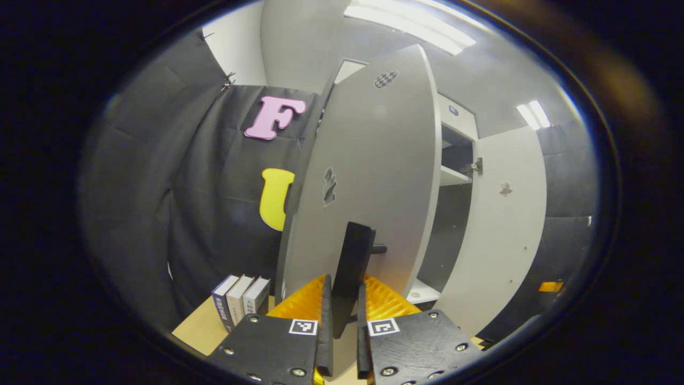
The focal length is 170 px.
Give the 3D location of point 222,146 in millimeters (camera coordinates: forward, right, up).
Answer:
(612, -536, 250)

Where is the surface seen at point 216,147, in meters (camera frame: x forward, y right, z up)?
(0.603, -0.571, 0.247)

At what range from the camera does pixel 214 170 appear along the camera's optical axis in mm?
595

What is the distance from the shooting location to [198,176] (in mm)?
567

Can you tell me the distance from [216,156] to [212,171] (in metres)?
0.080

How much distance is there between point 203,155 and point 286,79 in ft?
2.138

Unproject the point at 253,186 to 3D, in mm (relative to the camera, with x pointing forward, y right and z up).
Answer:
(635, -359, 37)

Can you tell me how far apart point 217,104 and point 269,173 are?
0.591 metres

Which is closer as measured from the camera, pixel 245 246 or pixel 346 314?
pixel 346 314

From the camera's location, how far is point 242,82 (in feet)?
2.198

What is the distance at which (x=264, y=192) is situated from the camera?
0.630 meters

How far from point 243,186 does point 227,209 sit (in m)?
0.133

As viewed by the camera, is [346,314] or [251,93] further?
[251,93]

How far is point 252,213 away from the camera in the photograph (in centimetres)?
62.6

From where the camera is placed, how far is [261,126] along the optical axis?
65.6 centimetres

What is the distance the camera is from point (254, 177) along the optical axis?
639 millimetres

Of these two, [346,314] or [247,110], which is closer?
[346,314]

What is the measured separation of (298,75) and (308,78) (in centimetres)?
7.0

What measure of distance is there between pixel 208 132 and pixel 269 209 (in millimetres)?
544

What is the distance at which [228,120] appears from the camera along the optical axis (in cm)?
61.9

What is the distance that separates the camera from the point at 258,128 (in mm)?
651
